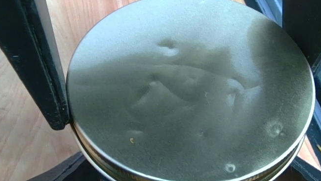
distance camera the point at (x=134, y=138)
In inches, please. 3.6
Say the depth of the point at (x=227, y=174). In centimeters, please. 8.4
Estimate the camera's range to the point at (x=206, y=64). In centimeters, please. 10.7
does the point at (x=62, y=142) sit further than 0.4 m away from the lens No
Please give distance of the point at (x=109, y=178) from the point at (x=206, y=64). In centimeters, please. 4.8
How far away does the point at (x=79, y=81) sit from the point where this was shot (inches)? 4.1
